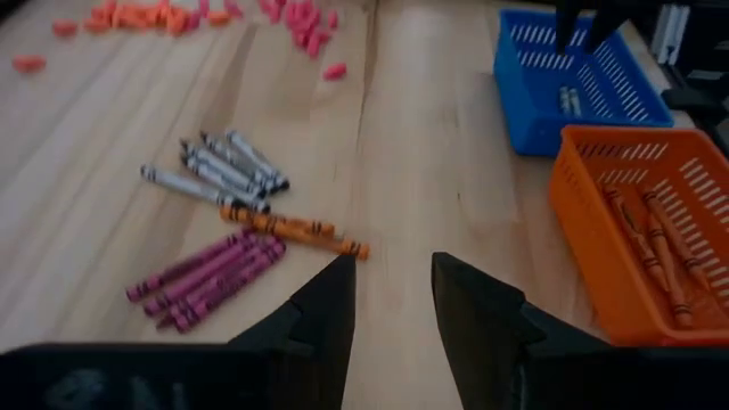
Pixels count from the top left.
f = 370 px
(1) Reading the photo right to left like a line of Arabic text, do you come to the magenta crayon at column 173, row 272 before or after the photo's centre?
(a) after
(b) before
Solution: (a)
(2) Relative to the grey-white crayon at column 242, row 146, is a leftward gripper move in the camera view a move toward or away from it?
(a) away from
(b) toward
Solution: (b)
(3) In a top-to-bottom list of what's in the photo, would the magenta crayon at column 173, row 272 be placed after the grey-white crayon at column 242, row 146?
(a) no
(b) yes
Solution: (b)
